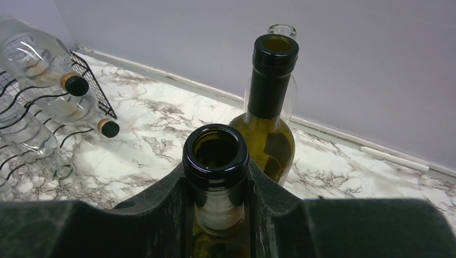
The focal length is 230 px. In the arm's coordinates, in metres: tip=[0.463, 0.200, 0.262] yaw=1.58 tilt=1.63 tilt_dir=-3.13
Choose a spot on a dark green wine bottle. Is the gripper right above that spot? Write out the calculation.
Dark green wine bottle: pixel (215, 153)
Spot straight below the gripper: below the picture
Offset right in the picture ~ -0.001 m
Offset up in the picture ~ -0.017 m (as if seen from straight overhead; perspective puts the point's pixel above the landing spot)
Picture right, in the arm's axes = (cos(yaw), sin(yaw)) = (cos(1.58), sin(1.58)) = (-0.009, 1.000)
Picture up, in the arm's axes = (-sin(yaw), cos(yaw)) = (-1.000, -0.009)
Move = offset right * picture right + offset up * picture up = -0.001 * (-0.009, 1.000) + (-0.017) * (-1.000, -0.009) = (0.017, -0.001) m
New position = tip + move = (0.463, 0.200) + (0.017, -0.001) = (0.480, 0.199) m
Distance to move = sqrt(0.017**2 + (-0.001)**2) = 0.017 m
Lined up (within 0.02 m)? 0.017 < 0.02, so yes
